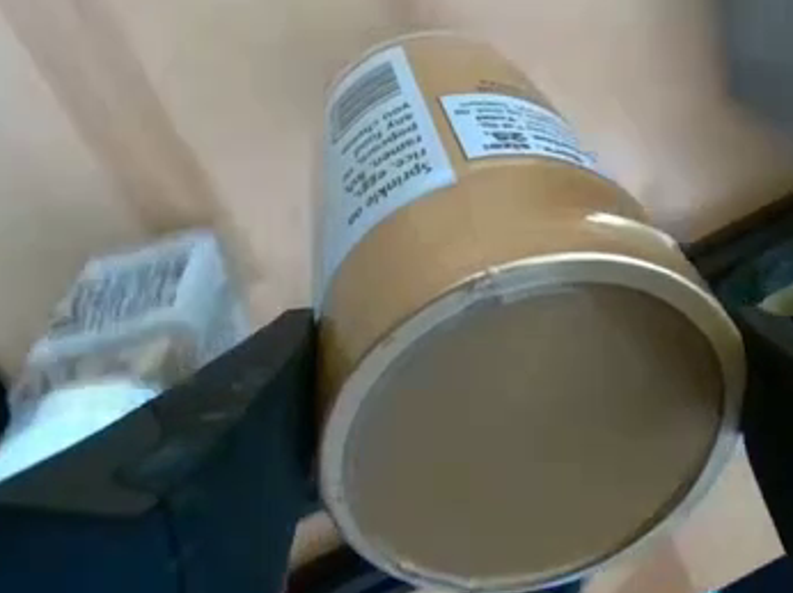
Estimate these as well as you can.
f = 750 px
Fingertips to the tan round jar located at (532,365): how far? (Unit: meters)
0.019 meters
